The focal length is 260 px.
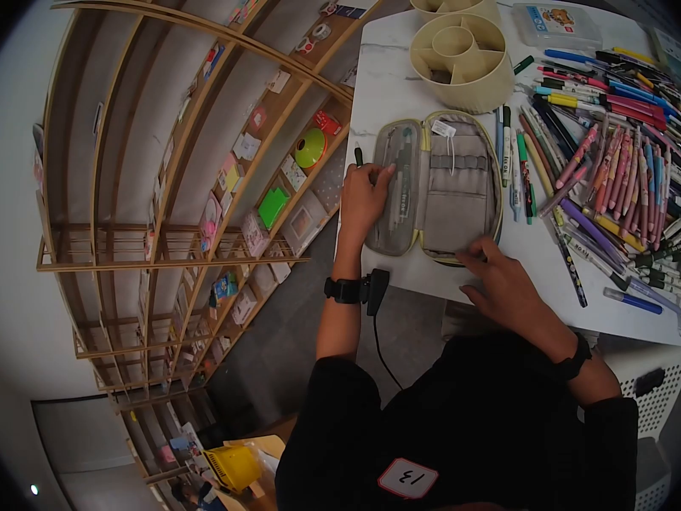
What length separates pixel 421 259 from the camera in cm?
40.4

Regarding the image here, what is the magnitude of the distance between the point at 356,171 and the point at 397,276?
7.26 inches

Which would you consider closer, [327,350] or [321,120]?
[327,350]

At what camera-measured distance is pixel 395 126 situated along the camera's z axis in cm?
39.7

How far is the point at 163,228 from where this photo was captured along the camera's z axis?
99.4cm

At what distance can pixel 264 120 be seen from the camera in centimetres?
80.1

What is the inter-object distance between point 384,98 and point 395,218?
9.47 inches

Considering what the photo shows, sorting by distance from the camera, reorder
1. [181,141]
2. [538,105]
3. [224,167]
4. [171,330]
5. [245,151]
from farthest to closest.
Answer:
1. [171,330]
2. [224,167]
3. [245,151]
4. [181,141]
5. [538,105]

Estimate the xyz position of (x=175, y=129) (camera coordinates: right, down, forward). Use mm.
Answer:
(-564, -427, 687)

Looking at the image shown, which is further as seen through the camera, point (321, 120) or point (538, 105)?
point (321, 120)

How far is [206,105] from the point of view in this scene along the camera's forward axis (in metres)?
0.725

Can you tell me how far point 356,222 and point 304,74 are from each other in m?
0.602

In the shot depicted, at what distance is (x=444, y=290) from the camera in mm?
382

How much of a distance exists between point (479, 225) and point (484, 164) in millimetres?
89

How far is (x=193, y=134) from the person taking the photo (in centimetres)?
78.4

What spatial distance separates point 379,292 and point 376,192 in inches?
5.86

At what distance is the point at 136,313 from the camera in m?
1.245

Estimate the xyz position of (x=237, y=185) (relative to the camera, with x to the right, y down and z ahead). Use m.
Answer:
(-0.372, -0.253, 0.874)

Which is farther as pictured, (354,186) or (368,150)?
(368,150)

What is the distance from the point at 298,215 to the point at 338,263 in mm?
1154

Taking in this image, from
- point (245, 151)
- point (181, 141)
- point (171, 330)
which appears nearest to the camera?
point (181, 141)

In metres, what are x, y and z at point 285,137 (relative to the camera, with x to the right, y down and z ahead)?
(-0.249, -0.532, 1.079)

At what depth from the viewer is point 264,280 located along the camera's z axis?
1644 mm
